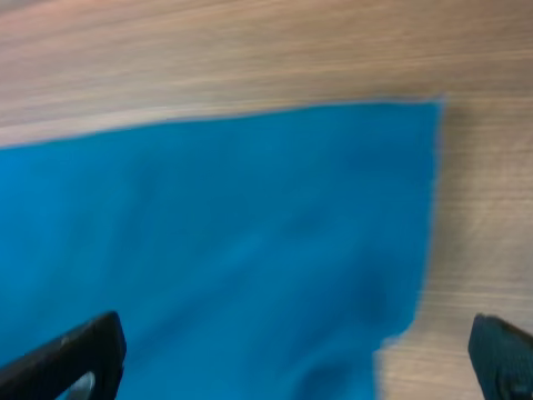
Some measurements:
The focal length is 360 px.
Along the gripper's forward direction, how far do the fingertips have left to the blue garment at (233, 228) (cm)? Format: JSON
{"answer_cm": 11.1}
Need to know: does aligning with the blue garment require a leftward move of the jaws? Format: JSON
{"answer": true}
